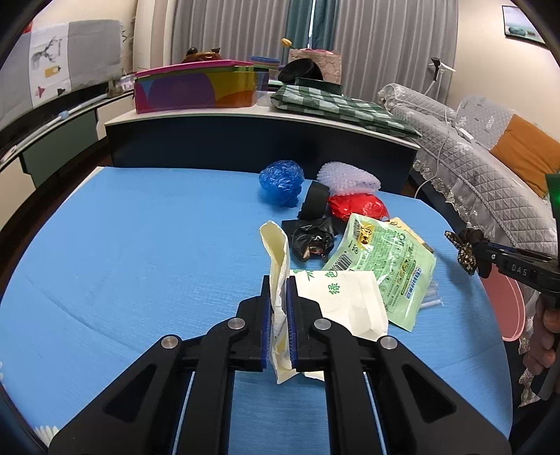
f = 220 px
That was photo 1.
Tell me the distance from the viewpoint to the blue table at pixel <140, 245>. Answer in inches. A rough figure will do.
Its depth is about 8 inches.
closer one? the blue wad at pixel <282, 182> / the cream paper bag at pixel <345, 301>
The nearer one is the cream paper bag.
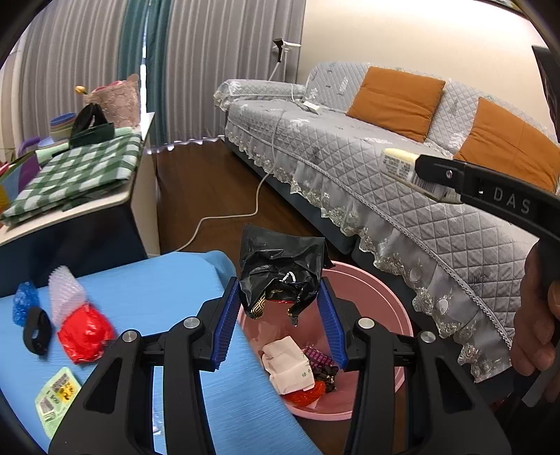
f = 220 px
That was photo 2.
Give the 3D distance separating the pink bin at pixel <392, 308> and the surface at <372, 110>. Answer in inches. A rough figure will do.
It comes to 41 inches.
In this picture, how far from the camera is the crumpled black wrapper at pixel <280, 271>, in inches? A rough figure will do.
Close to 5 inches.
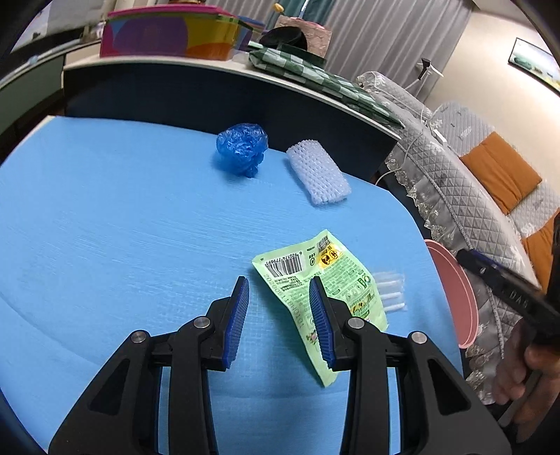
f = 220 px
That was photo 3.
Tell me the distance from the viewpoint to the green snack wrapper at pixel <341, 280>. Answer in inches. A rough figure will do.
Close to 7 inches.
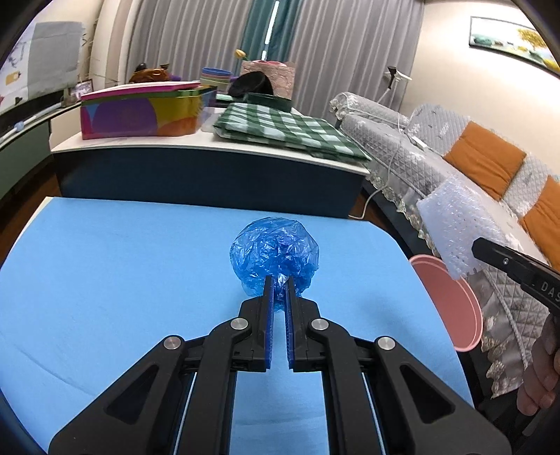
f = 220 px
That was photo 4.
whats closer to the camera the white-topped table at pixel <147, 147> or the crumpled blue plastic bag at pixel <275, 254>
The crumpled blue plastic bag is nearer the lens.
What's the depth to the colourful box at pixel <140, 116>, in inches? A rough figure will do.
It's roughly 10 inches from the lens.
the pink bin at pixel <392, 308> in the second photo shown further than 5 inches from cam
Yes.
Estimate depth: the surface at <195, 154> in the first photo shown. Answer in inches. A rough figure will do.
It's roughly 13 inches from the lens.
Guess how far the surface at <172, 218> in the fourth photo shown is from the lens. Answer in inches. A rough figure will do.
The surface at <172, 218> in the fourth photo shown sits about 12 inches away.
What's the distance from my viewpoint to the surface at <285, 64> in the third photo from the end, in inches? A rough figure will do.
Somewhere near 64 inches.
